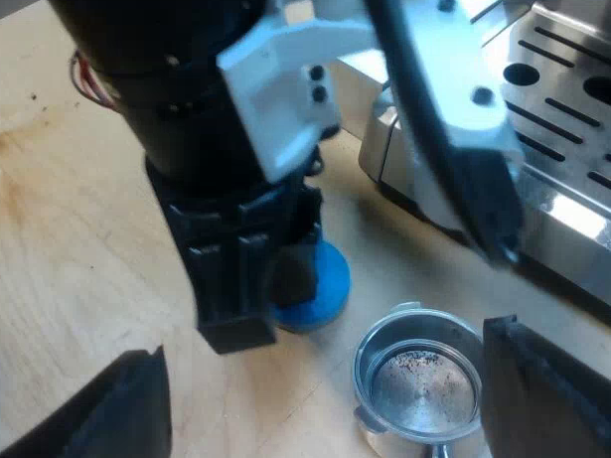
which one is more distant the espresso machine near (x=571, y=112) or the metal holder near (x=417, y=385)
The espresso machine
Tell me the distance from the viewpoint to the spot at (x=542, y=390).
Approx. 0.087 m
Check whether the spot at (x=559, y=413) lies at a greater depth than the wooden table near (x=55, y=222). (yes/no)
No
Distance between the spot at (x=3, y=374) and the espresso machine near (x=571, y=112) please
Approx. 0.307 m
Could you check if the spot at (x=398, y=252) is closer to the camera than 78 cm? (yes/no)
Yes
